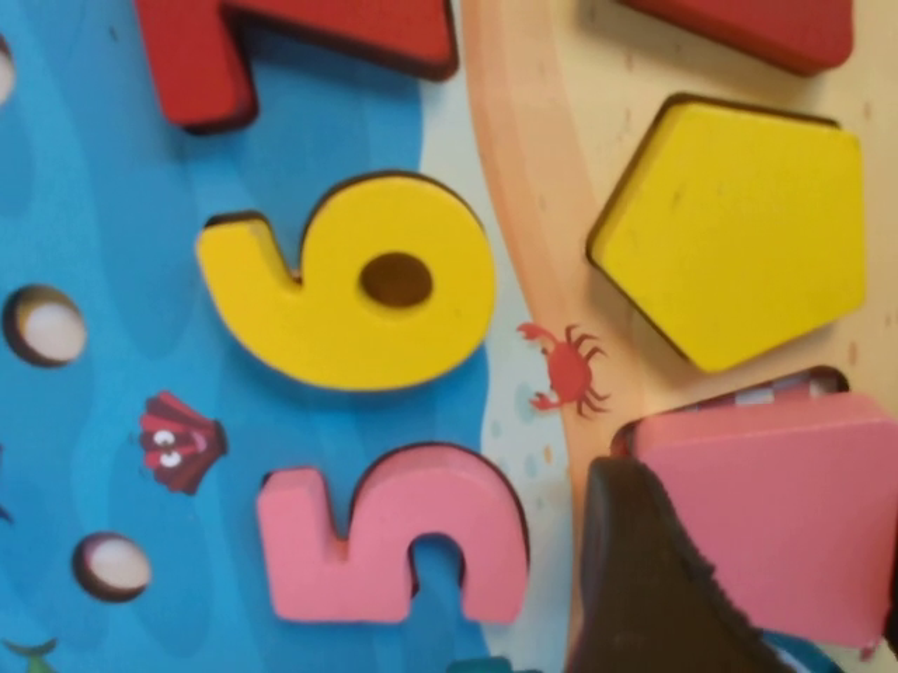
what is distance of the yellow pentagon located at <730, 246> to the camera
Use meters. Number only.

0.111

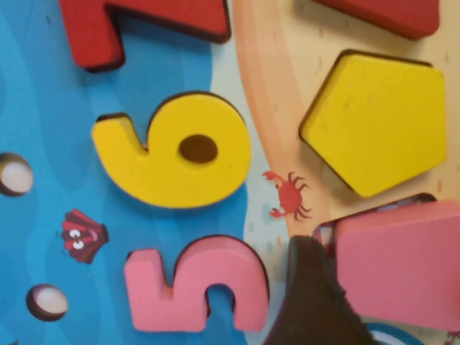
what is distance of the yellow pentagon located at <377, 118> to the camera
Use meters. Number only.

0.107

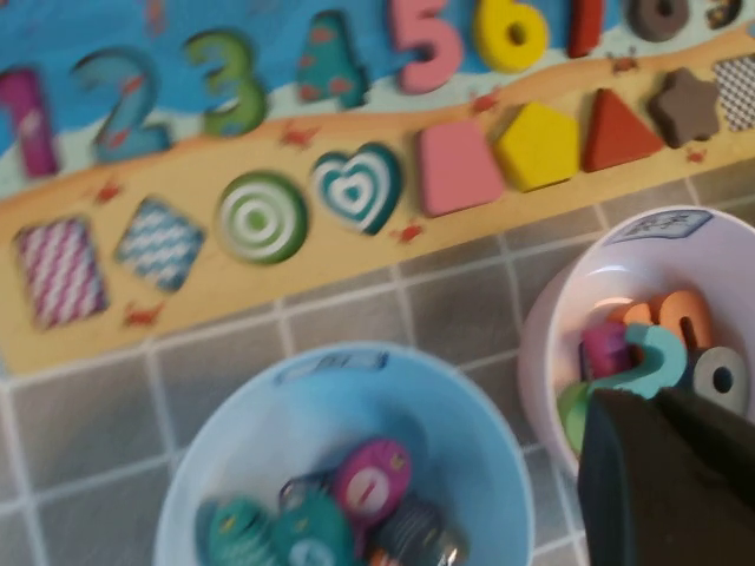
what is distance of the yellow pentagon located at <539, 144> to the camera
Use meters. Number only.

0.285

